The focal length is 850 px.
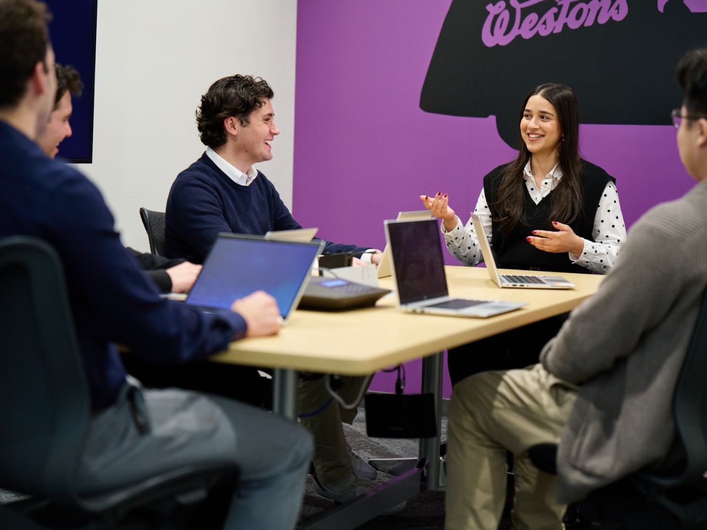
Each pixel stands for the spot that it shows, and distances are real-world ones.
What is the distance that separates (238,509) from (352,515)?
83cm

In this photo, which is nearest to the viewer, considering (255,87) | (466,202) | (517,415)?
(517,415)

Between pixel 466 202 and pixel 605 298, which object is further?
pixel 466 202

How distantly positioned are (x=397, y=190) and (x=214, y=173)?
1570 millimetres

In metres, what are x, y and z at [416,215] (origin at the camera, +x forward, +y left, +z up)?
(2.68, -0.20, 0.16)

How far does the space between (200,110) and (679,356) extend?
230cm

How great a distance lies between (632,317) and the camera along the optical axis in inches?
61.9

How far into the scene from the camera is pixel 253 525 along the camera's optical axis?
1.54m

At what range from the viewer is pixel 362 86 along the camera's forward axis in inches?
183

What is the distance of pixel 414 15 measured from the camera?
14.7 feet

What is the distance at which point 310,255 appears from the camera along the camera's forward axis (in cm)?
185

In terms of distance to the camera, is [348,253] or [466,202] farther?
[466,202]

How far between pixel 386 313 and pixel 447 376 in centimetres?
244

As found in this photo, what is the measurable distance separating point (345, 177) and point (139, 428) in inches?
135

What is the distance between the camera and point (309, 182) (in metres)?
4.86

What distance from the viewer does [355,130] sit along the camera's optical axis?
4.70 metres

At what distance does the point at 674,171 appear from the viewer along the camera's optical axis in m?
3.90

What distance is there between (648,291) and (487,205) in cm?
222

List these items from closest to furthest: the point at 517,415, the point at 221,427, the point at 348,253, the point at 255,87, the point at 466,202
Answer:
the point at 221,427 < the point at 517,415 < the point at 348,253 < the point at 255,87 < the point at 466,202

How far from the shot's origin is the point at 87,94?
339 cm

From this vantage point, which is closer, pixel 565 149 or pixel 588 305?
pixel 588 305

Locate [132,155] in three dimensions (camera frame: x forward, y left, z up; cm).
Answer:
(383, 100, 50)

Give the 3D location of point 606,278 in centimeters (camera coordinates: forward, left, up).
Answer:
(163, -49, -3)
